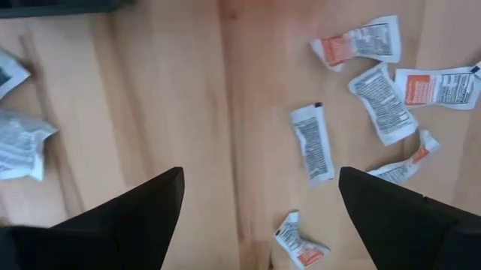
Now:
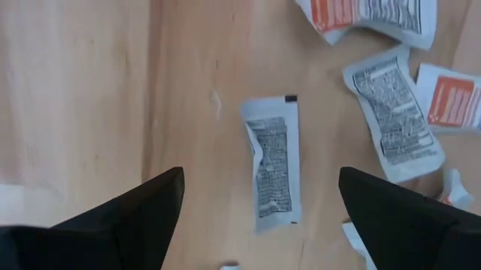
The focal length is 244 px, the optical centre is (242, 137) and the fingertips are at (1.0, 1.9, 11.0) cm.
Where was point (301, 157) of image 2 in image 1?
[329, 139]
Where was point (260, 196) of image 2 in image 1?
[308, 167]
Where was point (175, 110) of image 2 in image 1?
[248, 124]
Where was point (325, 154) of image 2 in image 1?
[344, 134]
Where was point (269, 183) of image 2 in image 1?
[312, 157]
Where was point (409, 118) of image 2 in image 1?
[392, 105]
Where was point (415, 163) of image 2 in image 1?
[400, 130]
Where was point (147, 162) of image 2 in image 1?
[234, 159]
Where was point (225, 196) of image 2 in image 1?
[286, 170]
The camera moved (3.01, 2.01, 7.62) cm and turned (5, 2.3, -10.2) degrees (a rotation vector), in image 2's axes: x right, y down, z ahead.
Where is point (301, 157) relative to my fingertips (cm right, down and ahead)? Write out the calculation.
Same point in image 1: (329, 139)
Lens distortion: small
Without the rotation = (329, 139) rotated by (-5, -2.3, 10.2) degrees = (315, 175)
Parallax in y = 175 − 157 = 18 px
Pixels from centre = 175 − 137 = 38 px
Depth = (focal length × move down − pixels from centre × move ahead) / parallax = (244 × 2.01 − 38 × 7.62) / 18 = (490.44 − 289.56) / 18 = 200.88 / 18 = 11.2 cm
Right of the camera = (x − centre x) × depth / focal length = (301 − 242) × 11.2 / 244 = 2.7 cm
Down from the camera = (y − centre y) × depth / focal length = (157 − 137) × 11.2 / 244 = 0.9 cm
From the fingertips = (right, down, depth) − fingertips = (2.7, 0.9, 11.2) − (1.0, 1.9, 11.0) = (1.7, -1.0, 0.2) cm
Between the fingers? yes
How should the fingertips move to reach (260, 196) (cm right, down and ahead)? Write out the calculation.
Same point in image 1: (308, 167)
Lens distortion: small
Without the rotation = (308, 167) rotated by (-5, -2.3, 10.2) degrees = (290, 199)
Parallax in x = 290 − 260 = 30 px
Pixels from centre = 290 − 242 = 48 px
Depth = (focal length × move right − pixels from centre × move ahead) / parallax = (244 × 3.01 − 48 × 7.62) / 30 = (734.44 − 365.76) / 30 = 368.68 / 30 = 12.3 cm
Right of the camera = (x − centre x) × depth / focal length = (260 − 242) × 12.3 / 244 = 0.9 cm
Down from the camera = (y − centre y) × depth / focal length = (196 − 137) × 12.3 / 244 = 3.0 cm
From the fingertips = (right, down, depth) − fingertips = (0.9, 3.0, 12.3) − (1.0, 1.9, 11.0) = (-0.1, 1.1, 1.3) cm
Between the fingers? maybe
